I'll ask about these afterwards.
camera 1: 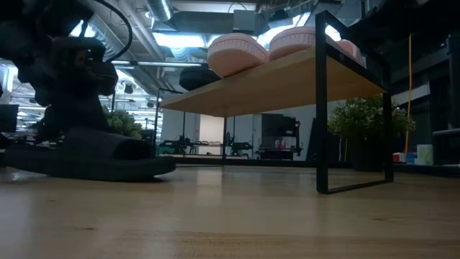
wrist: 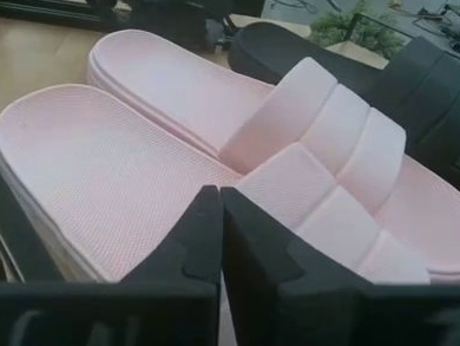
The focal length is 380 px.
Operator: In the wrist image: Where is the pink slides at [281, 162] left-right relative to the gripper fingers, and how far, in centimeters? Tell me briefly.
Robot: Approximately 2.7 centimetres to the right.
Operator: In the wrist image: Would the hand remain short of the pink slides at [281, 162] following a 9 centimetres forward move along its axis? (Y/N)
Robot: N
